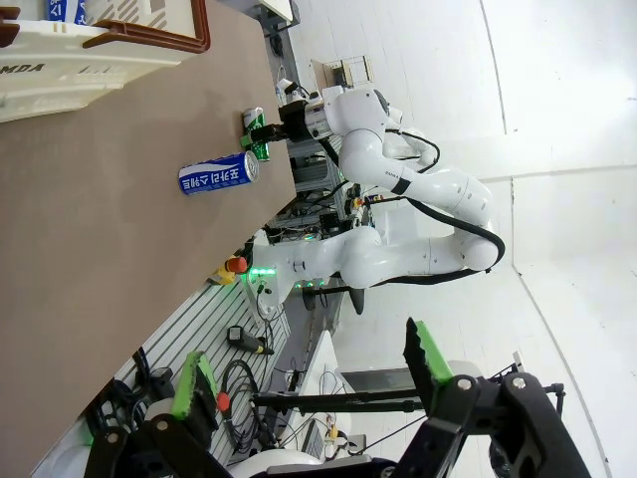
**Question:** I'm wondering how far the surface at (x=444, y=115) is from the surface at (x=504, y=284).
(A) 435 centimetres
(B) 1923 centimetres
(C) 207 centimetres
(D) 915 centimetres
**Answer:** (C) 207 centimetres

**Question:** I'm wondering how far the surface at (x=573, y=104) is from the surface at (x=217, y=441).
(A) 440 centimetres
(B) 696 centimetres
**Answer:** (A) 440 centimetres

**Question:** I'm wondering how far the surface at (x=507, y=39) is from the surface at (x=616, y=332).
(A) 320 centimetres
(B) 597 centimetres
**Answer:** (A) 320 centimetres

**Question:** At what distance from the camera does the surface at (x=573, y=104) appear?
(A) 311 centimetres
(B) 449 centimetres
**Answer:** (A) 311 centimetres

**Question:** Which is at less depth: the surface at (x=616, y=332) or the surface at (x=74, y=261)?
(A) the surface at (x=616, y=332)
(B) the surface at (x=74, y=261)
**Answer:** (B) the surface at (x=74, y=261)

